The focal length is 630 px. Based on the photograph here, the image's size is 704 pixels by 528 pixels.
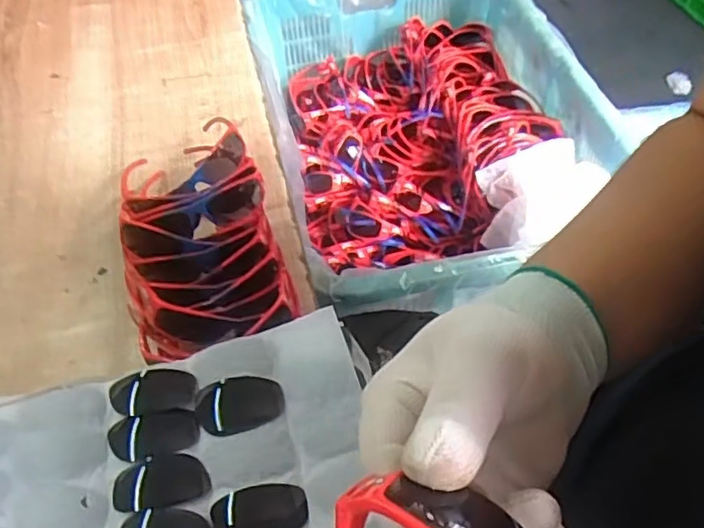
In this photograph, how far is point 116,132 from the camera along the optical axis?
2.544ft

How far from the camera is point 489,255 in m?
0.67

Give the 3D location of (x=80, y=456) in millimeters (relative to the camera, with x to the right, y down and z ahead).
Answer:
(-169, 120, 390)

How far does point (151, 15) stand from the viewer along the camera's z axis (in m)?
0.94

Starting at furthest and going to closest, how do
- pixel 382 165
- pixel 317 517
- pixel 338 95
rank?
pixel 338 95
pixel 382 165
pixel 317 517

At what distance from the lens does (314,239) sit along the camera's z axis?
37.41 inches

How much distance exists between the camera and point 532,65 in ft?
3.26

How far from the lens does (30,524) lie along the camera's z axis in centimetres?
36.3

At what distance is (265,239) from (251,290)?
0.164 feet

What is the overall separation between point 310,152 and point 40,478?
68.5 centimetres

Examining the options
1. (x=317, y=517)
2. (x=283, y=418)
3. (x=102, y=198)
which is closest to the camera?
(x=317, y=517)

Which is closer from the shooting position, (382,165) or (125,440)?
(125,440)

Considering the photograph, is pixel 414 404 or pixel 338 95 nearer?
pixel 414 404

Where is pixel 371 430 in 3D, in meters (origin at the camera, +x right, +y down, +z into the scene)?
(0.007, 0.061, 0.231)

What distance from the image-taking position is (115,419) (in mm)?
406

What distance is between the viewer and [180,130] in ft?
2.54

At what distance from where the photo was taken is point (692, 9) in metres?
2.38

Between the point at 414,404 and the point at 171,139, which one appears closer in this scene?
the point at 414,404

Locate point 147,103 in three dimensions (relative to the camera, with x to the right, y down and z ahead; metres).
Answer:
(-0.266, -0.209, 0.815)

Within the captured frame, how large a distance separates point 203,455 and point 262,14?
0.87 meters

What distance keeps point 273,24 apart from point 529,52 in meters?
0.44

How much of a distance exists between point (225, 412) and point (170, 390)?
0.04 meters

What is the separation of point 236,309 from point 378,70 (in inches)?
31.80
